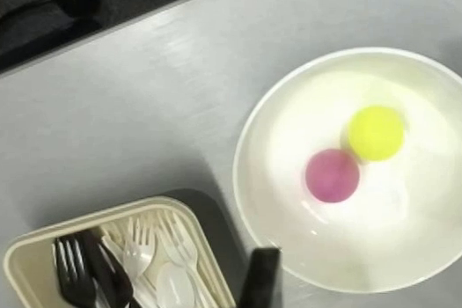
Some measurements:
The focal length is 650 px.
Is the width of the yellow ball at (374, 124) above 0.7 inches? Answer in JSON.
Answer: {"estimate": true}
